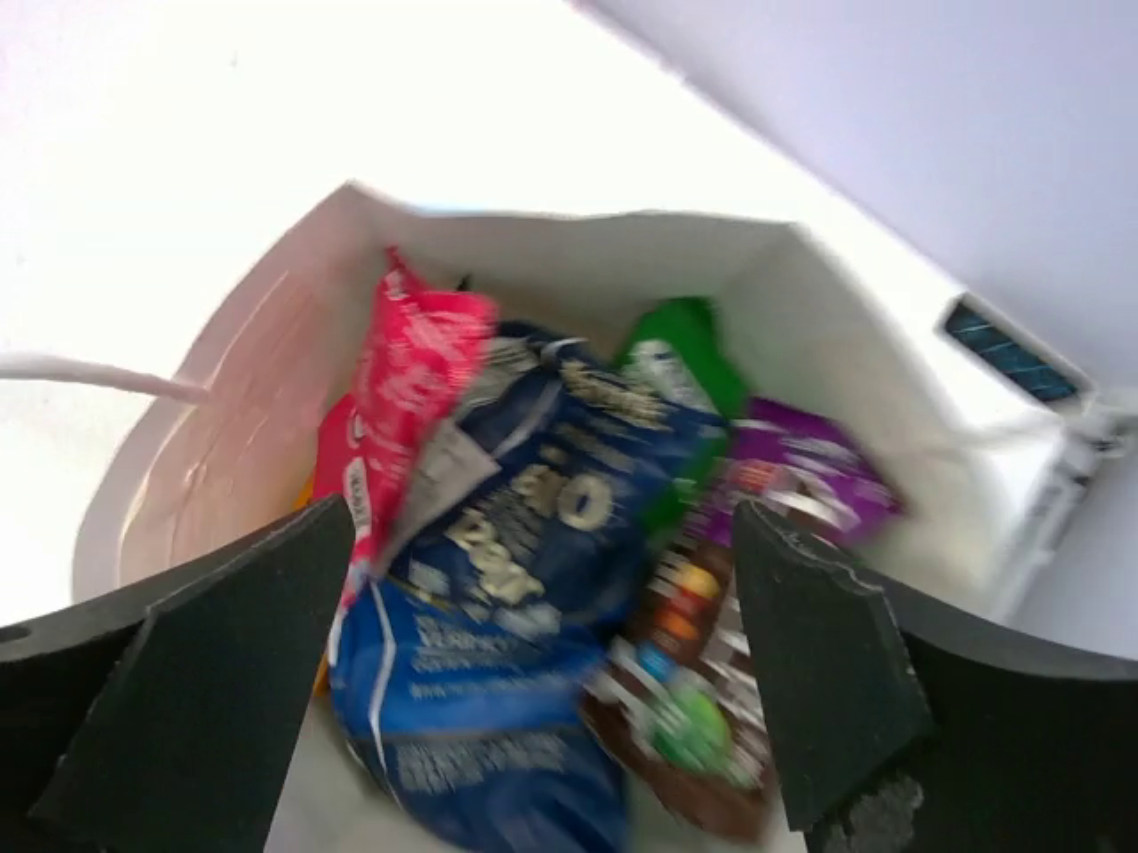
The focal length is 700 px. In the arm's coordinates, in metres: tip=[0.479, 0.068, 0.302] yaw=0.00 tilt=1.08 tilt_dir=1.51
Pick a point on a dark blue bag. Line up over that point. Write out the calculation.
Dark blue bag: pixel (516, 606)
Spot straight below the gripper: (527, 528)
Error right in the picture ~ -0.003 m
Error up in the picture ~ -0.021 m
Picture right, in the arm's axes = (cos(yaw), sin(yaw)) = (cos(0.00), sin(0.00)) = (1.000, 0.000)
Picture up, in the arm's axes = (-sin(yaw), cos(yaw)) = (0.000, 1.000)
Move = error right * picture right + error up * picture up = -0.003 * (1.000, 0.000) + (-0.021) * (0.000, 1.000) = (-0.003, -0.021) m
New position = tip + move = (0.479, 0.068) + (-0.003, -0.021) = (0.476, 0.047) m
Length of the move = sqrt((-0.003)**2 + (-0.021)**2) = 0.021 m
Lined up before moving (within 0.02 m)? 0.021 >= 0.02, so no
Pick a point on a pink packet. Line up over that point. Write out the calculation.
Pink packet: pixel (406, 384)
Spot straight below the gripper: (527, 528)
Error right in the picture ~ -0.034 m
Error up in the picture ~ 0.037 m
Picture right, in the arm's axes = (cos(yaw), sin(yaw)) = (cos(0.00), sin(0.00)) = (1.000, 0.000)
Picture up, in the arm's axes = (-sin(yaw), cos(yaw)) = (0.000, 1.000)
Move = error right * picture right + error up * picture up = -0.034 * (1.000, 0.000) + 0.037 * (0.000, 1.000) = (-0.034, 0.037) m
New position = tip + move = (0.479, 0.068) + (-0.034, 0.037) = (0.445, 0.105) m
Length of the move = sqrt((-0.034)**2 + 0.037**2) = 0.050 m
Lined up before moving (within 0.02 m)? 0.050 >= 0.02, so no
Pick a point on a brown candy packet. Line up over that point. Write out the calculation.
Brown candy packet: pixel (703, 711)
Spot straight below the gripper: (527, 528)
Error right in the picture ~ 0.048 m
Error up in the picture ~ -0.048 m
Picture right, in the arm's axes = (cos(yaw), sin(yaw)) = (cos(0.00), sin(0.00)) = (1.000, 0.000)
Picture up, in the arm's axes = (-sin(yaw), cos(yaw)) = (0.000, 1.000)
Move = error right * picture right + error up * picture up = 0.048 * (1.000, 0.000) + (-0.048) * (0.000, 1.000) = (0.048, -0.048) m
New position = tip + move = (0.479, 0.068) + (0.048, -0.048) = (0.527, 0.020) m
Length of the move = sqrt(0.048**2 + (-0.048)**2) = 0.068 m
Lined up before moving (within 0.02 m)? 0.068 >= 0.02, so no
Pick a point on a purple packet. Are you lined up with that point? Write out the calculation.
Purple packet: pixel (809, 471)
Spot straight below the gripper: (527, 528)
Error right in the picture ~ 0.082 m
Error up in the picture ~ 0.018 m
Picture right, in the arm's axes = (cos(yaw), sin(yaw)) = (cos(0.00), sin(0.00)) = (1.000, 0.000)
Picture up, in the arm's axes = (-sin(yaw), cos(yaw)) = (0.000, 1.000)
Move = error right * picture right + error up * picture up = 0.082 * (1.000, 0.000) + 0.018 * (0.000, 1.000) = (0.082, 0.018) m
New position = tip + move = (0.479, 0.068) + (0.082, 0.018) = (0.561, 0.086) m
Length of the move = sqrt(0.082**2 + 0.018**2) = 0.084 m
Lined up (within 0.02 m)? 0.084 >= 0.02, so no
